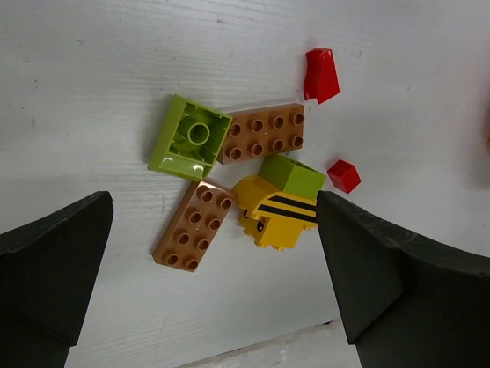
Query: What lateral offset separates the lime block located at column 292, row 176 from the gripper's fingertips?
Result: right: 5.0 cm
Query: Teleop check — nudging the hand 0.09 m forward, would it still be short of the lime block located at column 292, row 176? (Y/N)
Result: N
